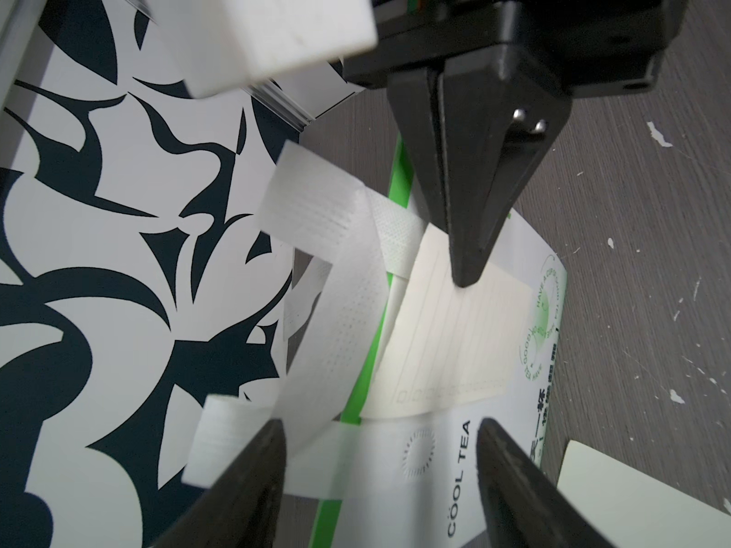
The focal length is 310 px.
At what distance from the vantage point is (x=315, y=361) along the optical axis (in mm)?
98

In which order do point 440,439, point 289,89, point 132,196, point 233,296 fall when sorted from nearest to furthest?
point 440,439, point 132,196, point 233,296, point 289,89

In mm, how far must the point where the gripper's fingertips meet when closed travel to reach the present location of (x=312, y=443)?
22

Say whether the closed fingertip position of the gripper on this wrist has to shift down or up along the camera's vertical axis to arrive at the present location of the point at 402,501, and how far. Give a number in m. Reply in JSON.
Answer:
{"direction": "down", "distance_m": 0.039}

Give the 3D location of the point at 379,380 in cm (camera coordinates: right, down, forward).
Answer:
(0.5, 3.6, 11.2)

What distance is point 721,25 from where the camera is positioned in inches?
11.13

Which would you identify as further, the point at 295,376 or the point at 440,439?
the point at 440,439

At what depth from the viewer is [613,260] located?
0.299 m

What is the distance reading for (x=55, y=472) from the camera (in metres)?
0.345

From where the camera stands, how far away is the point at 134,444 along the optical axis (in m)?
0.398

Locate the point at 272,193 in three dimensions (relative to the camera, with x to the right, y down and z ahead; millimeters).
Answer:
(-27, -22, 90)

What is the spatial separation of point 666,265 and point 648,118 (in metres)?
0.148

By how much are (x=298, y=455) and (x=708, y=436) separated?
33.3 centimetres

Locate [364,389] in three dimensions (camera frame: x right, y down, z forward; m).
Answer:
(0.000, 0.038, 0.110)

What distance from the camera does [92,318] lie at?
389 mm

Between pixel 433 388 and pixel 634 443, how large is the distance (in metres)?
0.261

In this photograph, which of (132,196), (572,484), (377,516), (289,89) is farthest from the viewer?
(289,89)

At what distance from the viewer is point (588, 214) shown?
1.050ft

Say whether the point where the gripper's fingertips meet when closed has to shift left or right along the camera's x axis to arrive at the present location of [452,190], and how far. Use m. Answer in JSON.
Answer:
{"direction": "right", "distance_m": 0.028}

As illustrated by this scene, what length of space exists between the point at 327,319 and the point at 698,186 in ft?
1.231

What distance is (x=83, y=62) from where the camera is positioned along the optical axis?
426 millimetres

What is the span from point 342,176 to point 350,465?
0.305ft

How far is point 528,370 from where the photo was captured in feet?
0.728

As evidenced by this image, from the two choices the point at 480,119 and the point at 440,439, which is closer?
the point at 480,119

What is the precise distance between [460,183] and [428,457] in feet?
0.361

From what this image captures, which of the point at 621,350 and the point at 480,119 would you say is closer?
the point at 480,119

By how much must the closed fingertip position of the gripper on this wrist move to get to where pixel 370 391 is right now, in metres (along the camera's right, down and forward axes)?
(-0.001, -0.008, 0.014)
